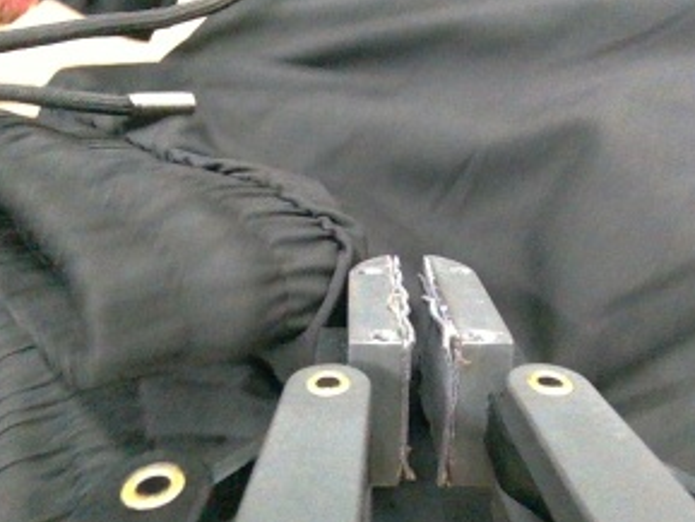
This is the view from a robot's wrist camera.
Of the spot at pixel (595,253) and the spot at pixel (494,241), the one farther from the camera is the spot at pixel (494,241).
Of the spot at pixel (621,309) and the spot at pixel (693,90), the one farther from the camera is the spot at pixel (693,90).
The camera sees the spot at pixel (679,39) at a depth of 18 cm.
